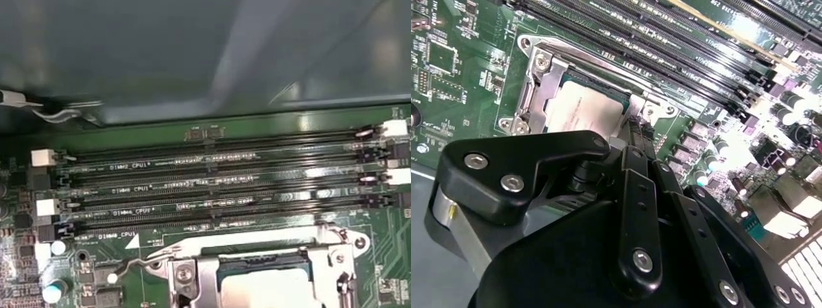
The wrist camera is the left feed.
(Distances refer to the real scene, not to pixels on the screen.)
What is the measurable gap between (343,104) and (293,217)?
2.20 inches

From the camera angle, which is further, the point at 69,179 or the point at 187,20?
the point at 69,179

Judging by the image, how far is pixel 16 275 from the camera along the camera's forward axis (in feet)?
0.524

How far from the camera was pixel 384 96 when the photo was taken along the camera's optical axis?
0.590 ft

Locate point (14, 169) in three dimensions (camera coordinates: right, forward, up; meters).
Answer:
(-0.085, 0.165, -0.007)

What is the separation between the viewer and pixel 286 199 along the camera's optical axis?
0.571 ft

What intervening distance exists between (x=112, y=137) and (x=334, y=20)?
10.7 cm

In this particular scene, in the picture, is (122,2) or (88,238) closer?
(122,2)

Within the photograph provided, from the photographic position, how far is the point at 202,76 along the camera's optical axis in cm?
12.9

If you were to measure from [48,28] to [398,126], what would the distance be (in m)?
0.141

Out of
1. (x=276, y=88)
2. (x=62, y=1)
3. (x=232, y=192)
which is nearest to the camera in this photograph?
(x=62, y=1)

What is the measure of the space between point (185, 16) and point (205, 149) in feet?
0.296

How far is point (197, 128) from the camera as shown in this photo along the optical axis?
17.4cm

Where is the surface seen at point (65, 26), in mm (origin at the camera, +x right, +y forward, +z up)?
(-31, 86, 28)

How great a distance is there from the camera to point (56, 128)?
0.542 ft

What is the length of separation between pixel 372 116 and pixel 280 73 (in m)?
0.075

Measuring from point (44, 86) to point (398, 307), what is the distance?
177 mm

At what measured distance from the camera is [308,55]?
0.116 meters

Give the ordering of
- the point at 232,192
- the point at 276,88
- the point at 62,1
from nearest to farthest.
the point at 62,1 < the point at 276,88 < the point at 232,192

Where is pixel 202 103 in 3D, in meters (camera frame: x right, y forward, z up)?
(-0.001, 0.163, 0.021)

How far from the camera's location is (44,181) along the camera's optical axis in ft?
0.493

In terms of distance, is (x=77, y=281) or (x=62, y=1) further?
(x=77, y=281)

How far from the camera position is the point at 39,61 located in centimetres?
10.5
